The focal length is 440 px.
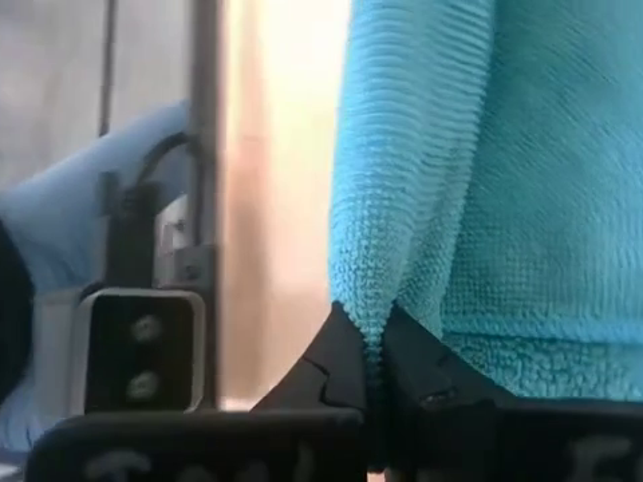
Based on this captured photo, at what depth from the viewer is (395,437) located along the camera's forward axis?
7.3 centimetres

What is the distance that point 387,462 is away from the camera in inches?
3.10

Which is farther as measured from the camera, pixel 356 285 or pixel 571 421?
pixel 356 285

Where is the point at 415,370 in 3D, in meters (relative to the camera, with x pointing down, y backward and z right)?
(0.021, -0.069, 0.015)

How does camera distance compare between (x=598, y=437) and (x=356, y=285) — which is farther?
(x=356, y=285)

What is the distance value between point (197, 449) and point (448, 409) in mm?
35

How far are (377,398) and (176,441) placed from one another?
0.055 m

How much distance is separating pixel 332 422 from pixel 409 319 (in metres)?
0.061

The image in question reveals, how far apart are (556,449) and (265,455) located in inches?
0.93

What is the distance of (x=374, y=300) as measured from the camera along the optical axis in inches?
3.90

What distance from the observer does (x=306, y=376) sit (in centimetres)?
6.7

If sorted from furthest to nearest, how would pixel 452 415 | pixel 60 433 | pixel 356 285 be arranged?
pixel 356 285 → pixel 452 415 → pixel 60 433

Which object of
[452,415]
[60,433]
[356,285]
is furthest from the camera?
[356,285]

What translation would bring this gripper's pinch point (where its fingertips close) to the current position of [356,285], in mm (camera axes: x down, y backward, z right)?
(-9, 9, 0)

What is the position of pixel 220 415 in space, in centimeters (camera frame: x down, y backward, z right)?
(1.4, -3.5, -0.8)

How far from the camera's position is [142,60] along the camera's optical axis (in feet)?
4.246

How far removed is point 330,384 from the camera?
64 mm

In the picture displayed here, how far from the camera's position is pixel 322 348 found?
0.077m

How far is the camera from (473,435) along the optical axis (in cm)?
4.6

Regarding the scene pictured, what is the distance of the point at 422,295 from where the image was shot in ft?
0.373

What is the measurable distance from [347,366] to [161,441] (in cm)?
4.0

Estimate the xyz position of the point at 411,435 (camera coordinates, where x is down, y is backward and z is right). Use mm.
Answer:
(29, -65, 14)

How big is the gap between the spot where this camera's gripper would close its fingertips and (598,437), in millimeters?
76
